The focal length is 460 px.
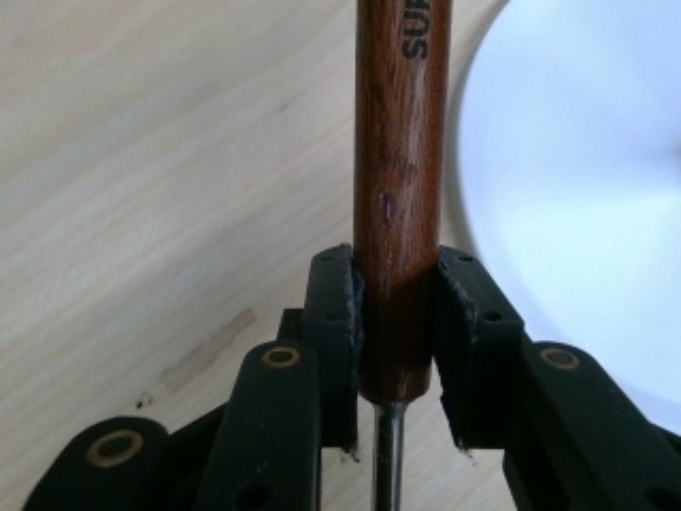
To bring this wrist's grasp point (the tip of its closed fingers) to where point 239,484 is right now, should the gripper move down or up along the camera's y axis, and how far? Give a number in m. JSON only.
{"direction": "down", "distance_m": 0.018}

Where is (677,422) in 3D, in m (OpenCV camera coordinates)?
(0.123, 0.061, 0.164)

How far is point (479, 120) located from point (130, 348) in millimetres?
150

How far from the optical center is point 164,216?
0.542ft

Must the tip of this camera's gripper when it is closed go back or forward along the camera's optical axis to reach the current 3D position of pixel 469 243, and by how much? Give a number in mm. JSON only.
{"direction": "forward", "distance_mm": 57}

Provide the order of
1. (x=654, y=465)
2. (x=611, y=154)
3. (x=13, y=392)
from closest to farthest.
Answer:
(x=654, y=465) → (x=13, y=392) → (x=611, y=154)

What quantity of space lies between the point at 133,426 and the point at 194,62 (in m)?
0.15

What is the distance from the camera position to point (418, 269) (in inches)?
3.52

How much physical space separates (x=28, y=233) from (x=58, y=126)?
0.04m

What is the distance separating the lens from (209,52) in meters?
0.18

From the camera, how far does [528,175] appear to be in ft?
0.56

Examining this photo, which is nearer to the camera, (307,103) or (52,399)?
(52,399)

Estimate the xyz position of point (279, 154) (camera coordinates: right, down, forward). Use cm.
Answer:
(-2.3, -3.8, 17.4)

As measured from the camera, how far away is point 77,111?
0.17m

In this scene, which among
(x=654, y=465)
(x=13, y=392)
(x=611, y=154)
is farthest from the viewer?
(x=611, y=154)

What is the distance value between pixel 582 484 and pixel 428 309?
1.75 inches

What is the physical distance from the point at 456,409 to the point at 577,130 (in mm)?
143

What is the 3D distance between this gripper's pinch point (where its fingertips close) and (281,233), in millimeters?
68

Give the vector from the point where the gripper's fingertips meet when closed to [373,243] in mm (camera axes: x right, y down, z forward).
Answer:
(-6, -9, -24)

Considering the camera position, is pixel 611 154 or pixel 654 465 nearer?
pixel 654 465

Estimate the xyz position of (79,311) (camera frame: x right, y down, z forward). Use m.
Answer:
(-0.089, 0.019, 0.158)

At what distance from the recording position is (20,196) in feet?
0.53

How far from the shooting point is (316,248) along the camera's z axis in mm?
169

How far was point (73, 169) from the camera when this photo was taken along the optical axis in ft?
0.54

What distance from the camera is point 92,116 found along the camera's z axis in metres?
0.17

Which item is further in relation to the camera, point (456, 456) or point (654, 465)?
point (456, 456)

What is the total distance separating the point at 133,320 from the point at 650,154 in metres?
0.20
